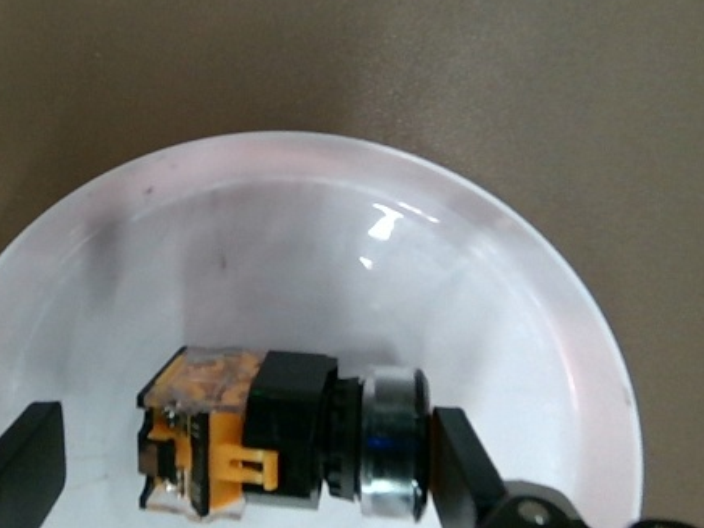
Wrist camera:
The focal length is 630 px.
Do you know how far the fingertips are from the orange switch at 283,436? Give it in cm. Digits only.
2.4
